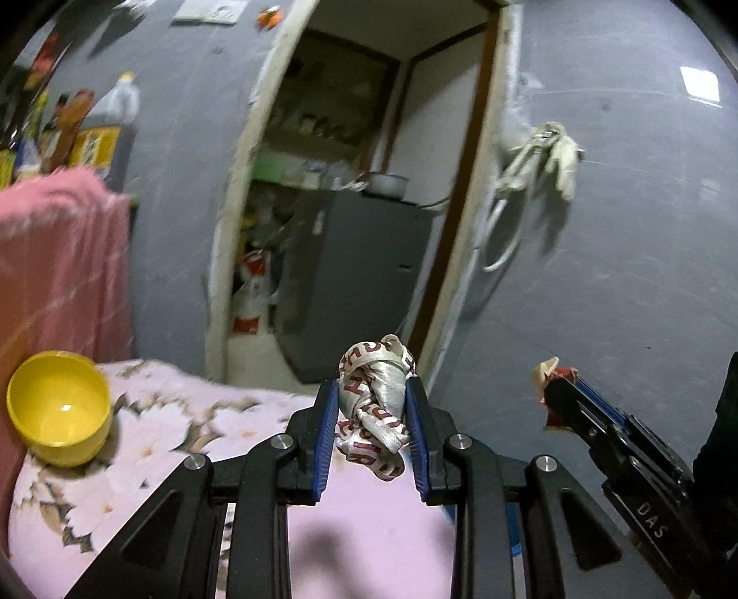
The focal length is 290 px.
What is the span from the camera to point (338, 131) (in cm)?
177.9

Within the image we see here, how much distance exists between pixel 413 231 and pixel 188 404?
1139 millimetres

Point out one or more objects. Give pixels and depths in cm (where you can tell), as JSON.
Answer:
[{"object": "pink flowered tablecloth", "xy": [144, 458], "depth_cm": 20.2}, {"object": "round yellow plastic bowl", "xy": [59, 415]}]

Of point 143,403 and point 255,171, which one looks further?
point 255,171

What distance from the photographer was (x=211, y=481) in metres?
0.060

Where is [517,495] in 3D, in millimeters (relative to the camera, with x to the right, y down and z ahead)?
(41, 53, 59)

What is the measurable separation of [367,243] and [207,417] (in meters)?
0.973

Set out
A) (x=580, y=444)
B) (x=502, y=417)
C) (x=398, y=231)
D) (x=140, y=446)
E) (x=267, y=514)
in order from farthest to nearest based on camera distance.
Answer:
(x=398, y=231)
(x=502, y=417)
(x=580, y=444)
(x=140, y=446)
(x=267, y=514)

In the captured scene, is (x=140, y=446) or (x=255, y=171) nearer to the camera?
(x=140, y=446)

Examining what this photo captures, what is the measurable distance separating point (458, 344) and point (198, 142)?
1017mm

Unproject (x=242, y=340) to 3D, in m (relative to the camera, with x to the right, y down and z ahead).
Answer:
(-0.700, 0.224, 1.490)

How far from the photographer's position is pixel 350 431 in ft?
0.347

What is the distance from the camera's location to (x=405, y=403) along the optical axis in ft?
0.355

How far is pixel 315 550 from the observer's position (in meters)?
0.180

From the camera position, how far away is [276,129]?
161.0cm

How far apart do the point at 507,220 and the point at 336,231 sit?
0.621 m

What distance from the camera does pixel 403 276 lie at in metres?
1.302

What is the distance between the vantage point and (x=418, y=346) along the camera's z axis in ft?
3.482
